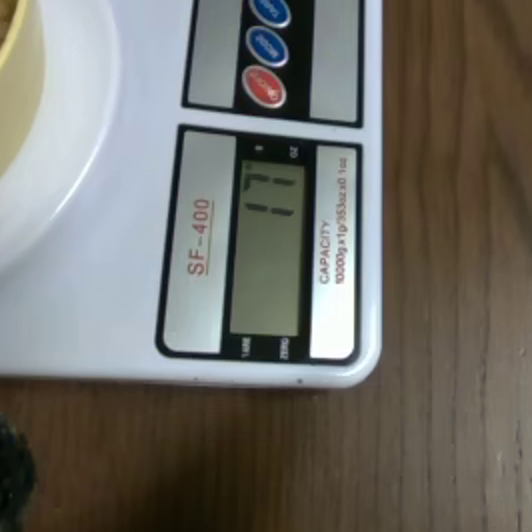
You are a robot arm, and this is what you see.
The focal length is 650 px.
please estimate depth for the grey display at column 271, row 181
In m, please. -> About 0.194 m from the camera.
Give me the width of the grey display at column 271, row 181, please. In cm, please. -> Somewhere near 1.9 cm.
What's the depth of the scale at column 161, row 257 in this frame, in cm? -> Estimated at 17.9 cm.
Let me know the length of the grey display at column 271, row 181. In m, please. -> close to 0.051 m
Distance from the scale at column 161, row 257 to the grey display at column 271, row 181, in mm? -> approx 39 mm
